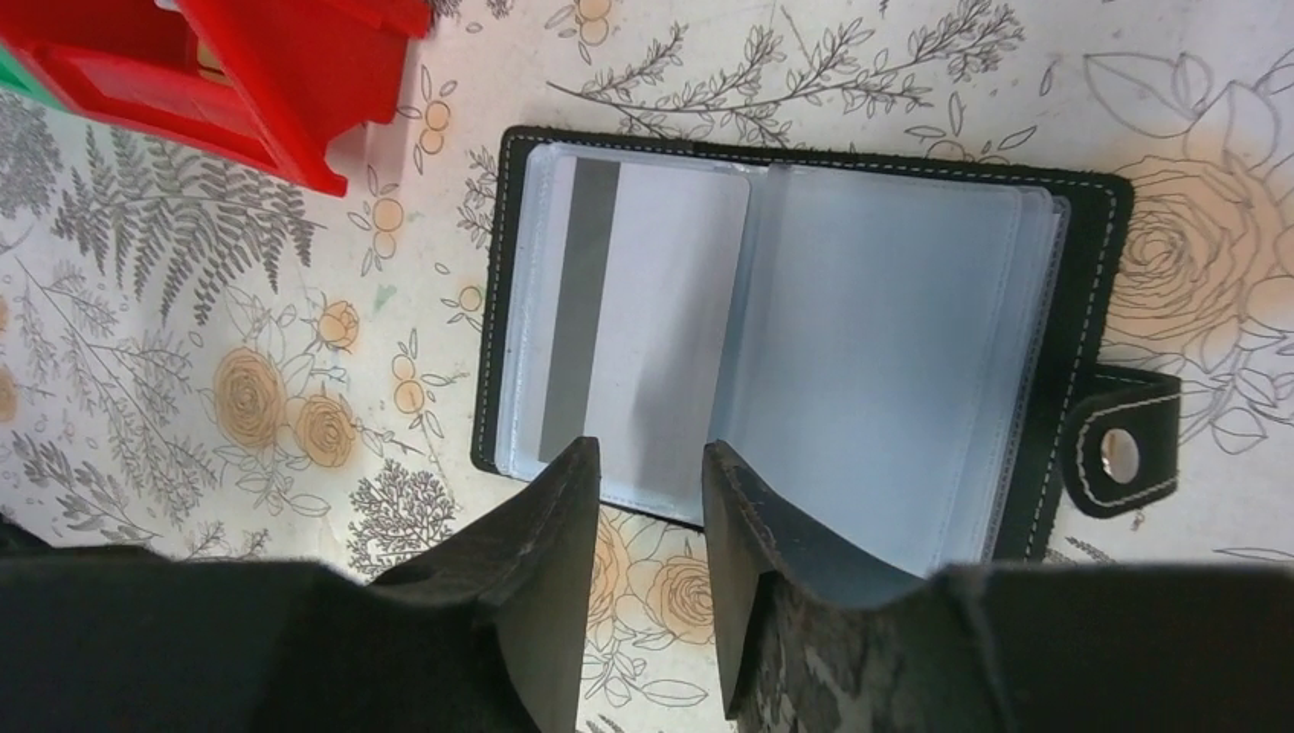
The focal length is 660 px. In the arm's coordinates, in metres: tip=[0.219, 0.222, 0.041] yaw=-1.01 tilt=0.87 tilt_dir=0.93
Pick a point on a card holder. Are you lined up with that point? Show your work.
Card holder: pixel (829, 309)
Going straight down, the gripper lands at: (693, 434)
Gap right in the image ≈ 0.035 m
Gap up in the image ≈ 0.033 m
Image right, in the arm's axes = (cos(yaw), sin(yaw)) = (cos(-1.01), sin(-1.01)) = (0.532, -0.847)
Image up, in the arm's axes = (-sin(yaw), cos(yaw)) = (0.847, 0.532)
Move = gap right · image right + gap up · image up = 0.035 · (0.532, -0.847) + 0.033 · (0.847, 0.532) = (0.047, -0.012) m
Target = tip + move = (0.219, 0.222) + (0.047, -0.012) = (0.266, 0.210) m
Length of the move = √(0.047² + (-0.012)²) = 0.049 m
Lined up (within 0.02 m)? 0.049 ≥ 0.02, so no
